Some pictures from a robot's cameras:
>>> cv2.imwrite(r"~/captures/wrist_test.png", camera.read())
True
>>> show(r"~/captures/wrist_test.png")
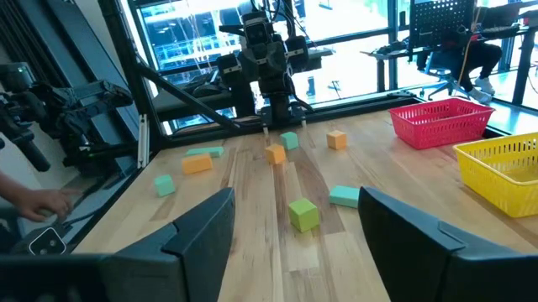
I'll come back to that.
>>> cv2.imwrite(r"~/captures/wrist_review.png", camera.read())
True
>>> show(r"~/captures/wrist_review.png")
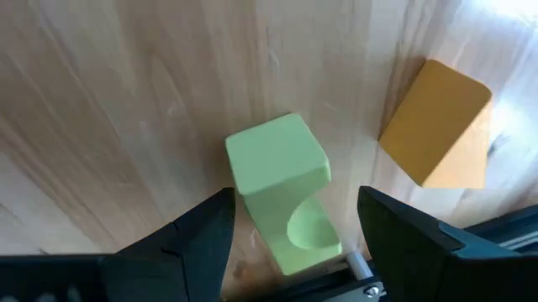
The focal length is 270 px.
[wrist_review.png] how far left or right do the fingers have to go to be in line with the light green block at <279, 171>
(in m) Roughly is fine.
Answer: Left by 0.01 metres.
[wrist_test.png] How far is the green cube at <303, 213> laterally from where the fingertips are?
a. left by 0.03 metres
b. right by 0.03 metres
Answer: b.
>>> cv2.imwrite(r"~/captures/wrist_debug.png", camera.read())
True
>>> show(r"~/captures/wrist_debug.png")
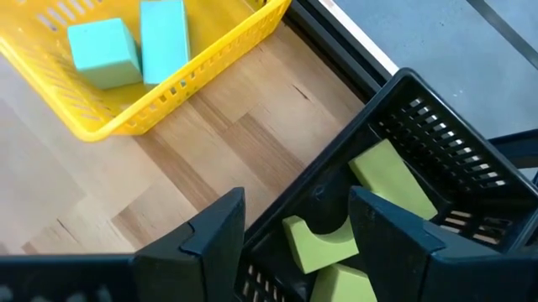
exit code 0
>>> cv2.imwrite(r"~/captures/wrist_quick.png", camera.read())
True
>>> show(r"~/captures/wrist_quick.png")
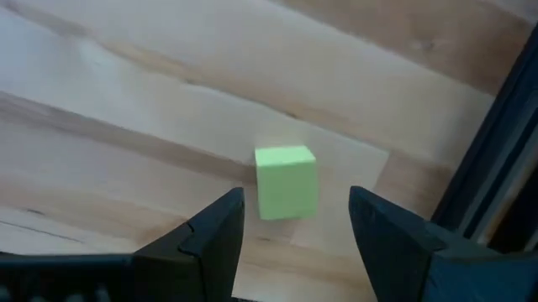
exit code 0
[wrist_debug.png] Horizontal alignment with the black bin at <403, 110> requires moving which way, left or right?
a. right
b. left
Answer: a.
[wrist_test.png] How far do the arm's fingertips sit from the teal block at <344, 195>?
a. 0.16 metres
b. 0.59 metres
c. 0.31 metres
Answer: c.
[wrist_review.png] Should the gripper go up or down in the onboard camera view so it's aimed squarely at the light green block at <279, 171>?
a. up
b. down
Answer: a.
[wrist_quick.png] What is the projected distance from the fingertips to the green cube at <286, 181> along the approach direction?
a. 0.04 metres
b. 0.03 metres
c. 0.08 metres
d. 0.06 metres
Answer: b.
